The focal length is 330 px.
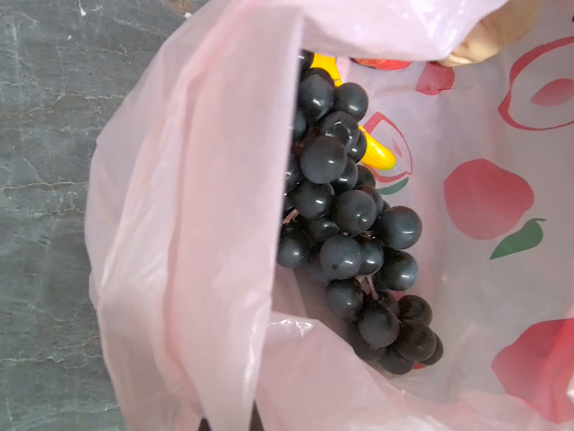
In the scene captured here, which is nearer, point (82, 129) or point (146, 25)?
point (82, 129)

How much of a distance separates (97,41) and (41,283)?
0.12 meters

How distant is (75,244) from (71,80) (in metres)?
0.08

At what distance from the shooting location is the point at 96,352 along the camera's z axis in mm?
128

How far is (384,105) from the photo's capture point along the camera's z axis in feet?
0.81

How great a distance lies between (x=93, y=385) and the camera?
0.12 m

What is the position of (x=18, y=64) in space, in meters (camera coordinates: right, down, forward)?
(-0.129, -0.068, 0.140)

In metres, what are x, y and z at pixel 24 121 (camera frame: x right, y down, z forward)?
(-0.123, -0.041, 0.136)

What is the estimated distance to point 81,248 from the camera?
0.442ft

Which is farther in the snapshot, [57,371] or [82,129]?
[82,129]

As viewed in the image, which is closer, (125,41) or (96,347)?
(96,347)

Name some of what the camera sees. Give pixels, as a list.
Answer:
- yellow plastic banana (378,154)

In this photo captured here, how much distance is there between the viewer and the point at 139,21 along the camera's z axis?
0.17m

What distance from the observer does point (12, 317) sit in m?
0.12

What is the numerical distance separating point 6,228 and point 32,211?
1.2 centimetres

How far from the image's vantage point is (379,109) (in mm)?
243

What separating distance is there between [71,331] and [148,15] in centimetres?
16.1

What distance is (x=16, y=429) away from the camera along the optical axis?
10.9 cm
